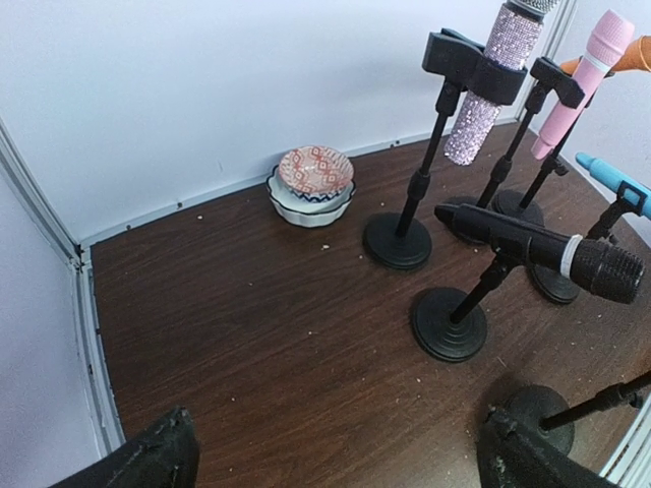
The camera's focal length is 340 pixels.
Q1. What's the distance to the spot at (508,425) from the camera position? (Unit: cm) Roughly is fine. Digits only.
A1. 8

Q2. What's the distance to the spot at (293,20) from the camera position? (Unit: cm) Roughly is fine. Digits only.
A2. 42

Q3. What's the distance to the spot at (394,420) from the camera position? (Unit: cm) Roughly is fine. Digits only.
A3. 38

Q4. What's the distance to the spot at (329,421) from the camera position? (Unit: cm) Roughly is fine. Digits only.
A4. 37

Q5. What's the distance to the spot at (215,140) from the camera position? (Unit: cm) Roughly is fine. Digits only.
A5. 52

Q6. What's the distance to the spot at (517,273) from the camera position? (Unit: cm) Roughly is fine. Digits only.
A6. 52

